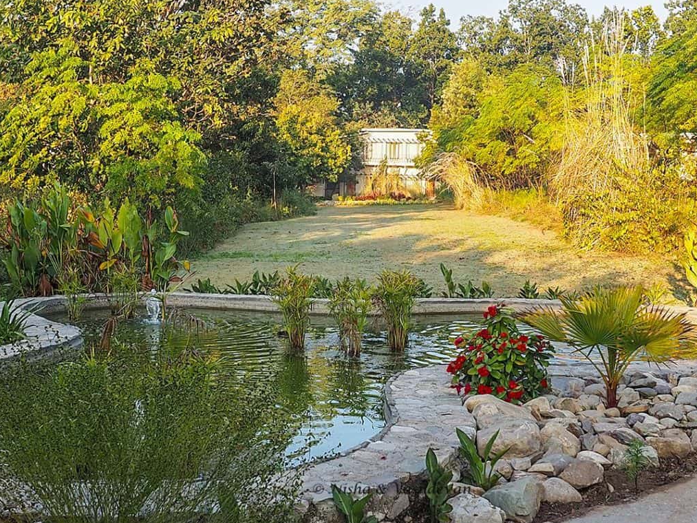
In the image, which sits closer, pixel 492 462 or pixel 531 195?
pixel 492 462

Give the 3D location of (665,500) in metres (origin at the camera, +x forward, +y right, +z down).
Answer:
(3.76, 1.46, 1.10)

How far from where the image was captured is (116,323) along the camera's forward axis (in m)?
7.90

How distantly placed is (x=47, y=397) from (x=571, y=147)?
1378 centimetres

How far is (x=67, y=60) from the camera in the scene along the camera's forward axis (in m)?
14.9

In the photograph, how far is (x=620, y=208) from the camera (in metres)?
13.6

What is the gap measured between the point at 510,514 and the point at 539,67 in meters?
27.5

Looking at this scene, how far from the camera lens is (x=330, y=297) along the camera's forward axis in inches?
292

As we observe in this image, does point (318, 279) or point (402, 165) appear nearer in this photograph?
point (318, 279)

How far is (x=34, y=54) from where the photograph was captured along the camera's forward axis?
15214 millimetres

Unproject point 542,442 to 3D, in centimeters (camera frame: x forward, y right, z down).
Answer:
(428, 102, 95)

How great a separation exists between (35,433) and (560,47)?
5240cm

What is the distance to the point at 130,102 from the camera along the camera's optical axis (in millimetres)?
14648

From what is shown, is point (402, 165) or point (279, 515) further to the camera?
point (402, 165)

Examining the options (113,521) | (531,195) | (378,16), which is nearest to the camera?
(113,521)

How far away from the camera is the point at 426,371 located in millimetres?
5971

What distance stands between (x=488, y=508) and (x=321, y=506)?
28.3 inches

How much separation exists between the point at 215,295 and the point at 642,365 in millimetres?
5092

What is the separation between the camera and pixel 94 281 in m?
9.94

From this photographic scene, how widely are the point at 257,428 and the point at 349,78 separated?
48938mm

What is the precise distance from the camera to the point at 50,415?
110 inches

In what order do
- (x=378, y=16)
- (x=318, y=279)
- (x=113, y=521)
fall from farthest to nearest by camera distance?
1. (x=378, y=16)
2. (x=318, y=279)
3. (x=113, y=521)

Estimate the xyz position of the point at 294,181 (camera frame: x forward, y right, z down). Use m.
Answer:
(28.04, -1.84, -2.75)
